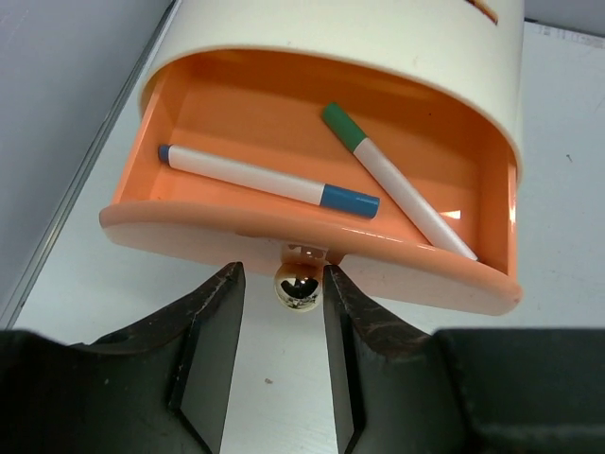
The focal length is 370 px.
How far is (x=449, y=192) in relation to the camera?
20.4 centimetres

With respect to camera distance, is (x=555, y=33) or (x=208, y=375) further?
(x=555, y=33)

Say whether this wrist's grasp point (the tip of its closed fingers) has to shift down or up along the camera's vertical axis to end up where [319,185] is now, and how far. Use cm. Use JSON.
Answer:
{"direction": "up", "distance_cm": 4.0}

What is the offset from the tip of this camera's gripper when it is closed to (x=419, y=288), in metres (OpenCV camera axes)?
(0.061, 0.009, 0.017)

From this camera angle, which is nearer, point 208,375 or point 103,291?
point 208,375

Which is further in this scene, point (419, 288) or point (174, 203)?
point (419, 288)

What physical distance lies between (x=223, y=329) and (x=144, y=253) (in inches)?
11.70

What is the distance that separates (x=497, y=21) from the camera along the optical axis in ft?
0.56

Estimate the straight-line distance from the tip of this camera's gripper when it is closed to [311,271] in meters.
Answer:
0.01

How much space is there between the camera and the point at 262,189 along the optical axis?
0.665 ft

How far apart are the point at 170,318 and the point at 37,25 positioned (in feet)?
1.26

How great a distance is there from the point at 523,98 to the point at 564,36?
11.9cm

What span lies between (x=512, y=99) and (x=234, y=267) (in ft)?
0.48

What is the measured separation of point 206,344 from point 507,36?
0.628ft

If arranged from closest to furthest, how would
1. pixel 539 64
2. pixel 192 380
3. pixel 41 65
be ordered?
pixel 192 380
pixel 41 65
pixel 539 64

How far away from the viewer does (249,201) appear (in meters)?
0.20

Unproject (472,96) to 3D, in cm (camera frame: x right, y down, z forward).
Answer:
(7.1, -5.4, 14.9)

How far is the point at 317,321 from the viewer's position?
1.181 ft

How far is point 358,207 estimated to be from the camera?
19.7cm

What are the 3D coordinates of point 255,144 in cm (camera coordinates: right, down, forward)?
(-2.3, -5.0, 21.3)

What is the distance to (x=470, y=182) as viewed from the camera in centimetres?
20.6

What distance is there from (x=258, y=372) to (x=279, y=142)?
0.23 m

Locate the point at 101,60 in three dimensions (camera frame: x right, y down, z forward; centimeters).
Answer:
(-22.5, -19.8, 42.5)

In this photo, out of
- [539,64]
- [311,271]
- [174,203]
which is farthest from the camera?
[539,64]

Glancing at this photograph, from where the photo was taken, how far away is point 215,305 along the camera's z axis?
3.99 inches

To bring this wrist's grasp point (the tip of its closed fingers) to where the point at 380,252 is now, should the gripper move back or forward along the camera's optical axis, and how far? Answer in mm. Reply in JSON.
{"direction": "back", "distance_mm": 18}

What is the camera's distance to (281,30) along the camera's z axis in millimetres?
149
